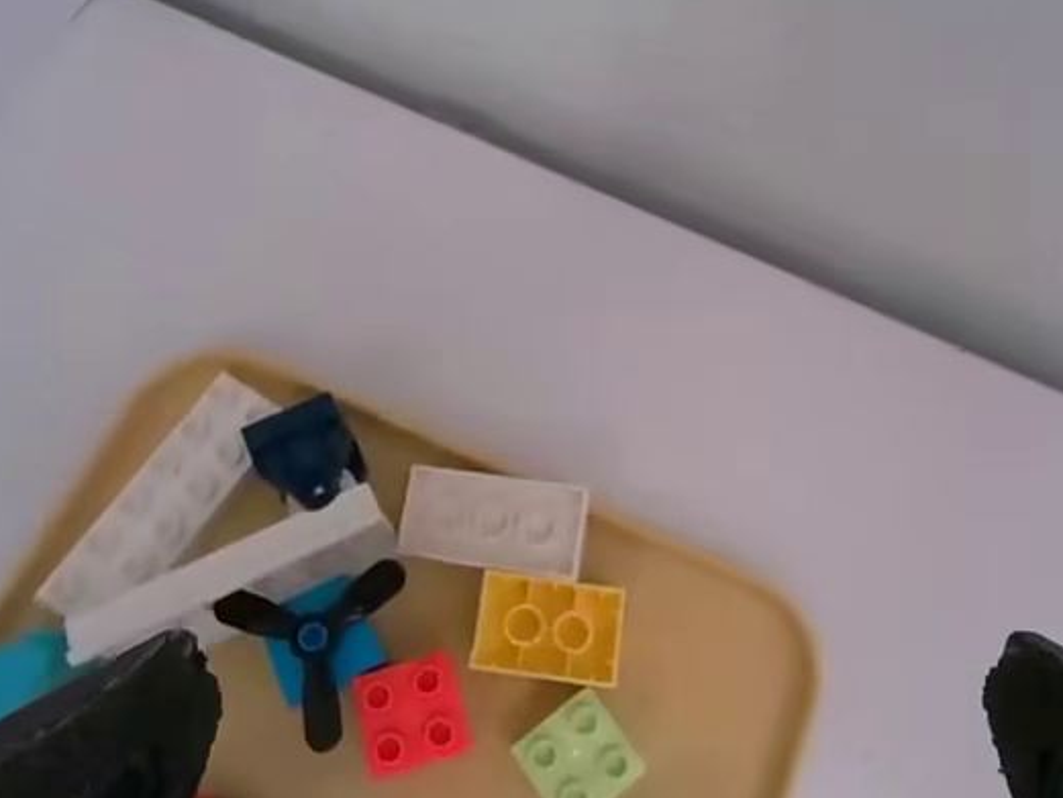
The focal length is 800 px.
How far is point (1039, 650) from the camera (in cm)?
8.6
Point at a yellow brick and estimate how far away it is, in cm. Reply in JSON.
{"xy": [551, 627], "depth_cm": 26.6}
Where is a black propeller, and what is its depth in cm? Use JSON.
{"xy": [317, 627], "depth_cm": 25.7}
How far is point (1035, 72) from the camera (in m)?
0.24
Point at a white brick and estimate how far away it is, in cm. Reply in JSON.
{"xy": [496, 521], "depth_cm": 28.3}
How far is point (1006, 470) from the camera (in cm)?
32.5
